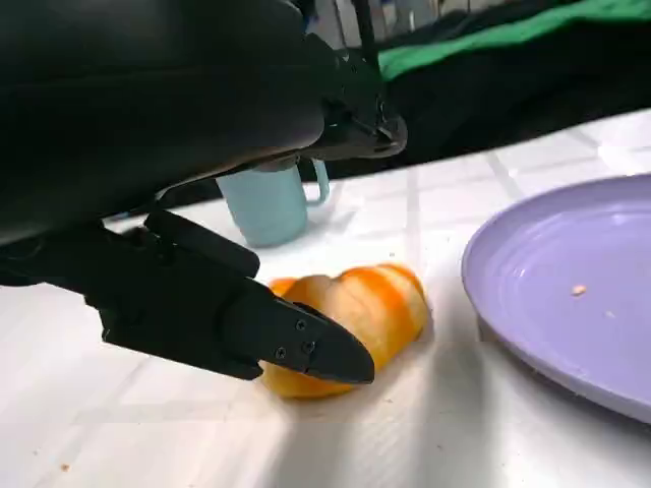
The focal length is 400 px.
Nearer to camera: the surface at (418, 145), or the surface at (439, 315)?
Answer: the surface at (439, 315)
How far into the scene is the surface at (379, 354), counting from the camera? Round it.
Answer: 18 cm
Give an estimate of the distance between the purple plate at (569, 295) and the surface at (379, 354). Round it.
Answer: 11 cm
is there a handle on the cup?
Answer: yes, the cup has a handle on its side.
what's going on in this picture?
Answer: a black robot gripper is reaching over a bread-like item on a white surface, with a light blue mug behind it and a purple plate to the right.
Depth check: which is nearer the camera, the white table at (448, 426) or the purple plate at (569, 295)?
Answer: the white table
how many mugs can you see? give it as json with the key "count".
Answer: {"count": 1}
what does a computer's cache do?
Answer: it keeps recently or often used data close at hand so it can be fetched faster.
